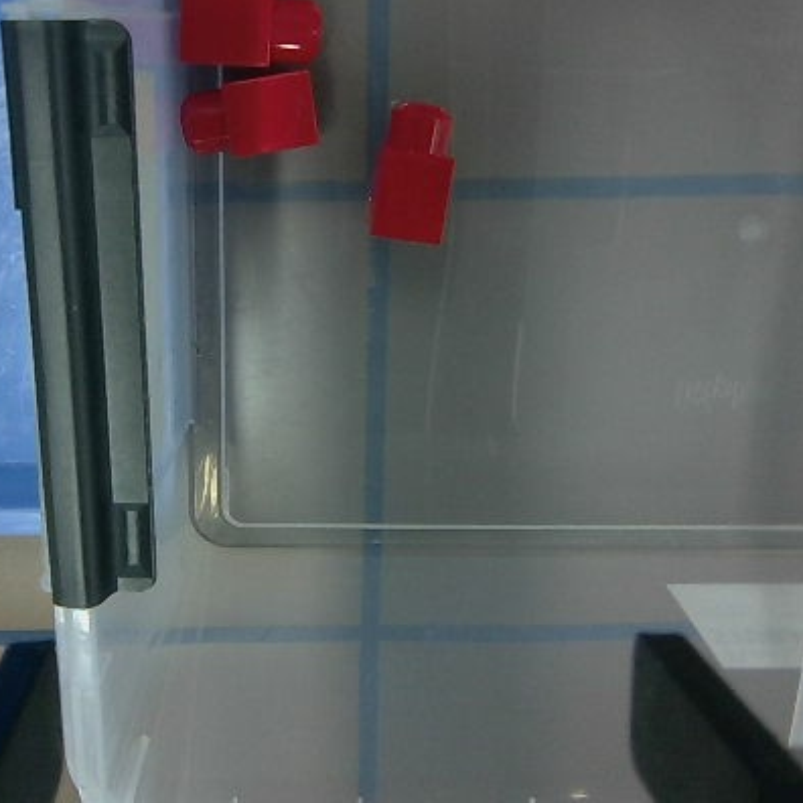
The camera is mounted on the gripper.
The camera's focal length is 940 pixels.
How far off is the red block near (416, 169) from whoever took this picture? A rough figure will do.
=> 39 cm
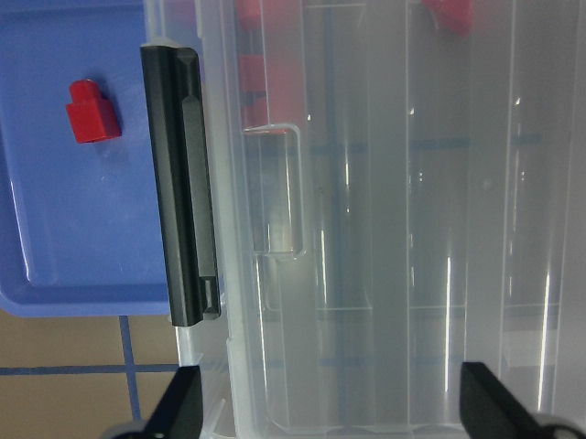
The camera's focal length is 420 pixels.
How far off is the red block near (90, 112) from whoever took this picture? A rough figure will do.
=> 41 cm
